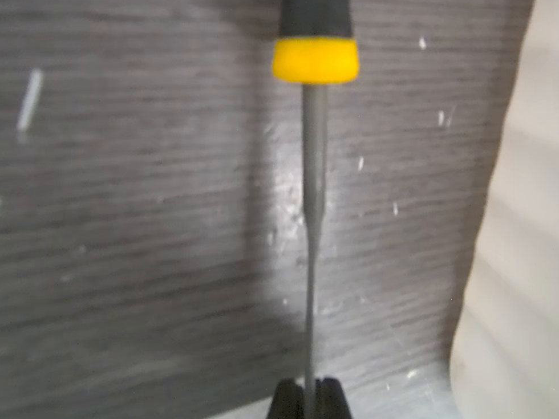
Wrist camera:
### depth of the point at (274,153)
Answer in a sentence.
The point at (274,153) sits about 72mm away.

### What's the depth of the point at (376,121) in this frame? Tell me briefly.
About 76mm.

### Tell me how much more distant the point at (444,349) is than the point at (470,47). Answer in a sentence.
I'd say 44mm.

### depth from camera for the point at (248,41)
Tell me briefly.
About 62mm from the camera.

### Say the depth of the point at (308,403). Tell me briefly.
Approximately 84mm.

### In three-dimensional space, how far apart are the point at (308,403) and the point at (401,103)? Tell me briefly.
Estimated: 62mm.

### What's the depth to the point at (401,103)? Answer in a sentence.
The camera is 76mm from the point at (401,103).

